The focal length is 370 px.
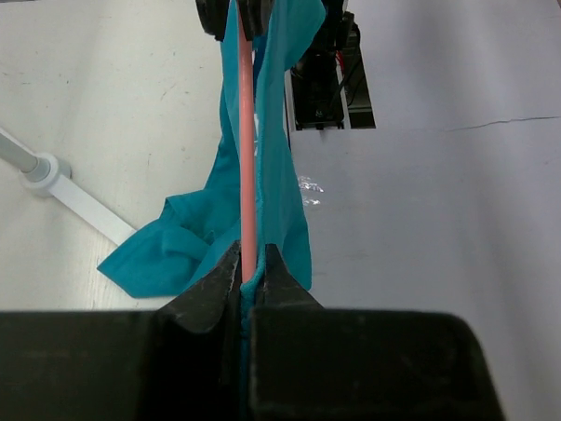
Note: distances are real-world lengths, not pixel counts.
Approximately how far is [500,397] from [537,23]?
57.5cm

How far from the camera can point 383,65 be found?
1.887 feet

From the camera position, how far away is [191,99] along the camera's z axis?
55.2 cm

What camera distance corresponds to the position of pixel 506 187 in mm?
497

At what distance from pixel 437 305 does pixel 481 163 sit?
0.212m

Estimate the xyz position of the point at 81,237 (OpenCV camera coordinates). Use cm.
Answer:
(-26.2, 3.6, 47.0)

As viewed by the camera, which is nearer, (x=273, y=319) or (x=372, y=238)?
(x=273, y=319)

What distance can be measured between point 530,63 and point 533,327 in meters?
0.402

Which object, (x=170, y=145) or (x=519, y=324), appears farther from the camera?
(x=170, y=145)

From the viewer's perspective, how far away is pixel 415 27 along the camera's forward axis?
23.72 inches

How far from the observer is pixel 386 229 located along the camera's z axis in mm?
473

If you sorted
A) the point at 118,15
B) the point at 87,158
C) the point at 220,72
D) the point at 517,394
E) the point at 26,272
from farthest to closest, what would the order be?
the point at 118,15 → the point at 220,72 → the point at 87,158 → the point at 26,272 → the point at 517,394

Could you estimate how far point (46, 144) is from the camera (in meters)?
0.524

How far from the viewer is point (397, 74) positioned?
568 mm

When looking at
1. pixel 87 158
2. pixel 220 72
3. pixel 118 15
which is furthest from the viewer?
pixel 118 15

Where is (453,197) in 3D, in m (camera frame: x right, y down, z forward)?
(0.230, -0.017, 0.491)

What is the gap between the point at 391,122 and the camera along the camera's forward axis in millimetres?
537

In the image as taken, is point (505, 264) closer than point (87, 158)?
Yes

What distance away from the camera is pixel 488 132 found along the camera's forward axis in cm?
52.9

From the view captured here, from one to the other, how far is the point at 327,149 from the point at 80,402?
1.656 ft

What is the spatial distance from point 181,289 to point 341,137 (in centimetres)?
30.0

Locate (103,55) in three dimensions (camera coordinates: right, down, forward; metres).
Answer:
(-0.290, -0.254, 0.586)

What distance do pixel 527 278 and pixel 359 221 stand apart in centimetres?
21.3
